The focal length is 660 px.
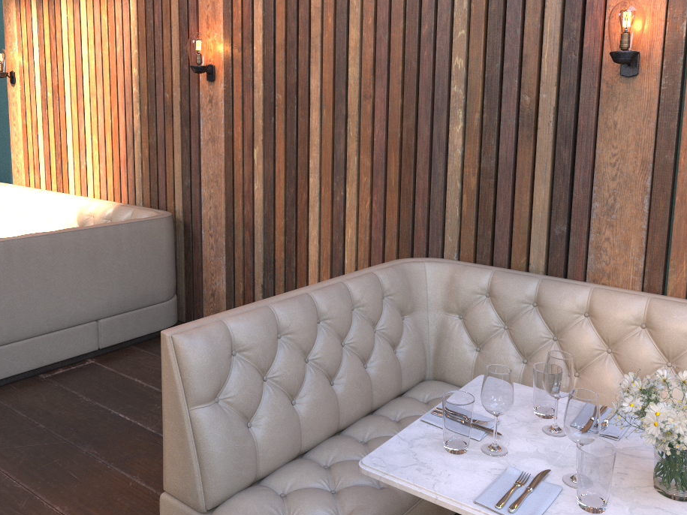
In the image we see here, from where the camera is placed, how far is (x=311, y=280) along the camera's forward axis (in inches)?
166

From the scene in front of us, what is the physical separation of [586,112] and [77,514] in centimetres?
277

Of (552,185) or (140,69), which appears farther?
(140,69)

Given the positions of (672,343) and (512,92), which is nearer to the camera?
(672,343)

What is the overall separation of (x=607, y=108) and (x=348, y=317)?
1497 millimetres

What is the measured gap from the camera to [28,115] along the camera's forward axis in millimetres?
6027

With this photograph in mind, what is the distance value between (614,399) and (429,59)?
74.0 inches

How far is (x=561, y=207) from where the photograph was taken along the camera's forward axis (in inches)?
124

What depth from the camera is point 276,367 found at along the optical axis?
8.47 ft

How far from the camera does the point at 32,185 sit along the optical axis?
617 centimetres

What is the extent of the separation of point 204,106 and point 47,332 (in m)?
1.79

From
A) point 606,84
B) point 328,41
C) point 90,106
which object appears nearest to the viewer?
point 606,84

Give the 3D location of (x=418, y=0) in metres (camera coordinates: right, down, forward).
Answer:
(0.40, -1.36, 3.42)

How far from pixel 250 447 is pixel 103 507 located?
2.71 ft

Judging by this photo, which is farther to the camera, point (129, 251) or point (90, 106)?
point (90, 106)

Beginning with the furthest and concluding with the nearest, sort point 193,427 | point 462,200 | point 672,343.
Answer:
point 462,200, point 672,343, point 193,427

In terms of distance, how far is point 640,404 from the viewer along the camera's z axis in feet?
5.50

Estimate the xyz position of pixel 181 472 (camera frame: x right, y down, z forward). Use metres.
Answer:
(-0.56, 0.74, 2.37)

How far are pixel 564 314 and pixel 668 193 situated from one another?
0.69 metres

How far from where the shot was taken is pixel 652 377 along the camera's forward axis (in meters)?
2.77

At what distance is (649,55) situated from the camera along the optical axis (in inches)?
110

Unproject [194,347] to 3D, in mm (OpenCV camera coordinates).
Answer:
(-508, 306, 2298)

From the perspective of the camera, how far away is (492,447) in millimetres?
1925
